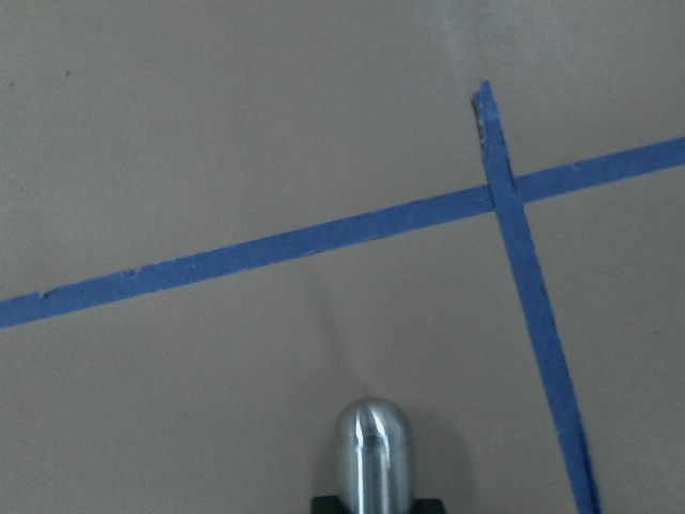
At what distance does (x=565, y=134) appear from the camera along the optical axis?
17.8 cm

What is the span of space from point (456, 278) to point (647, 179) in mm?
77

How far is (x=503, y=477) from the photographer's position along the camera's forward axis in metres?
0.167

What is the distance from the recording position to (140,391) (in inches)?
6.77

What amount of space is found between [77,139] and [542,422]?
0.192 metres

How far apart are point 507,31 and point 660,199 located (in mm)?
81

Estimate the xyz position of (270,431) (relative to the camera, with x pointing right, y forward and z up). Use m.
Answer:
(-0.025, 0.170, -0.058)

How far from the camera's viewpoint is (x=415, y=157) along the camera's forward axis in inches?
7.02

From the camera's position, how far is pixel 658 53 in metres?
0.181

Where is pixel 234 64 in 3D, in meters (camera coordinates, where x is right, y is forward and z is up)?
(-0.039, 0.182, 0.071)

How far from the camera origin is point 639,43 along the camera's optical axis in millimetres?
181

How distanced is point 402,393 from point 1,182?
16.2cm

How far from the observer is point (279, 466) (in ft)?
0.554

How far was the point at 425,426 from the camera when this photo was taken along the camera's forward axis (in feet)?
0.556

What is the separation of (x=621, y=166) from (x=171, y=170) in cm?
16.1

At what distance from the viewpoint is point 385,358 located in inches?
6.76

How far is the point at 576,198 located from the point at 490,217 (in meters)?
0.031

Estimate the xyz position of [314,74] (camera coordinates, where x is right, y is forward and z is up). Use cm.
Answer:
(-1.1, 18.1, 6.8)
